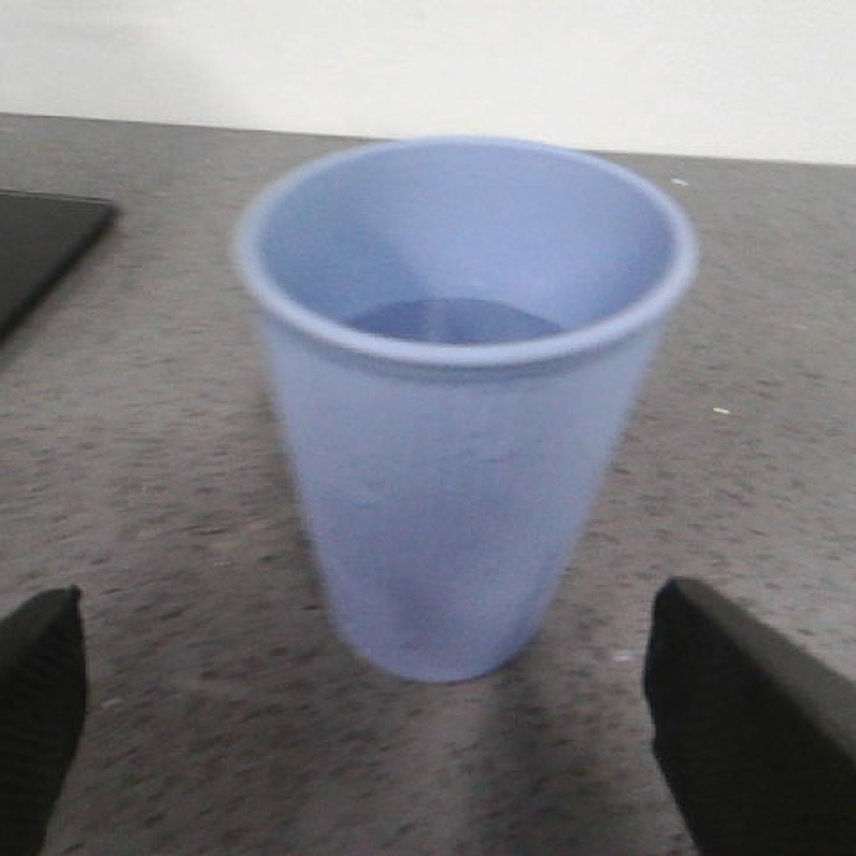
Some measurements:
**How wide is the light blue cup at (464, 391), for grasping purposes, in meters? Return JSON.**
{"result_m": 0.074}

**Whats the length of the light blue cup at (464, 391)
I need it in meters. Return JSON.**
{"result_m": 0.107}

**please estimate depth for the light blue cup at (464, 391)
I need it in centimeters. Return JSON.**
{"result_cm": 13.6}

